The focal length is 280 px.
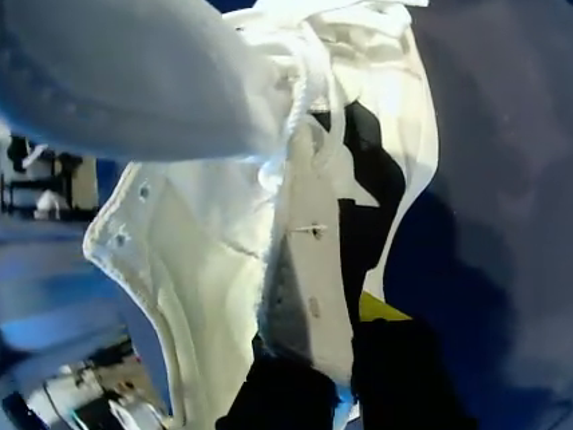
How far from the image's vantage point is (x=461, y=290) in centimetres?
18.4

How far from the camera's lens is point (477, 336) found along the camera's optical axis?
0.586 feet

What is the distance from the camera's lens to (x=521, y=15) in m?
0.14

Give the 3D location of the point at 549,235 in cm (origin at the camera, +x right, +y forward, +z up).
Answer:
(20.5, 15.1, -2.3)

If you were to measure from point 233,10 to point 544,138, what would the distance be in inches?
13.46

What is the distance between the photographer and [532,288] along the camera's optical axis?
0.519 feet

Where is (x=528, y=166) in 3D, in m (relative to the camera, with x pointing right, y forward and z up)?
(0.185, 0.157, 0.034)

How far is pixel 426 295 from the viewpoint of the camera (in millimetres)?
196

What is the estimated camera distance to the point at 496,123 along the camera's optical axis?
16.5 centimetres

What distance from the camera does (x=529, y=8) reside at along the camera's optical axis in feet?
0.44

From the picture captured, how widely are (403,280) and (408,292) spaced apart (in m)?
0.01

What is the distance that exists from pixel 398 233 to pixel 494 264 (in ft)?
0.27

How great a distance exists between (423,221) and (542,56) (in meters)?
0.19

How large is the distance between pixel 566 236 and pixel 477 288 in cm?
9.3

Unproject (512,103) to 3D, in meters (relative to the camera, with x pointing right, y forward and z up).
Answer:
(0.176, 0.158, 0.087)

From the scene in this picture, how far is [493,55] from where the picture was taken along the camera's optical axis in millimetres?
159

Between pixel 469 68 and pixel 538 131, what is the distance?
3.14 inches

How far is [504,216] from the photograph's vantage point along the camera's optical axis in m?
0.17
